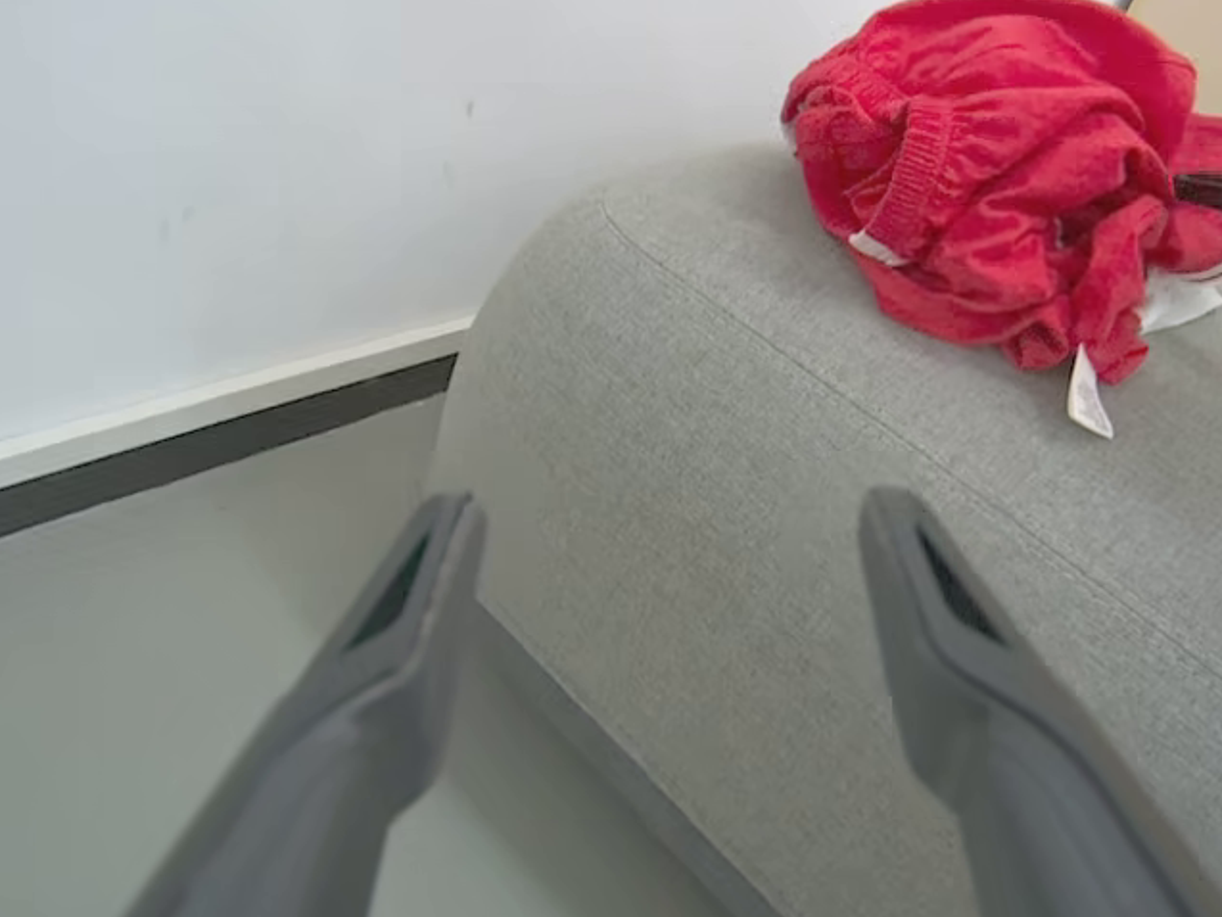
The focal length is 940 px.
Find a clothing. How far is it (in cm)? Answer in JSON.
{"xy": [1011, 175], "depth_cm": 36.5}
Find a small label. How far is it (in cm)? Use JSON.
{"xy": [1086, 394], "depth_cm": 36.7}
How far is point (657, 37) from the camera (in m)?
0.744
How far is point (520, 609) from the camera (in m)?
0.492
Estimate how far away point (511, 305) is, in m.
0.459
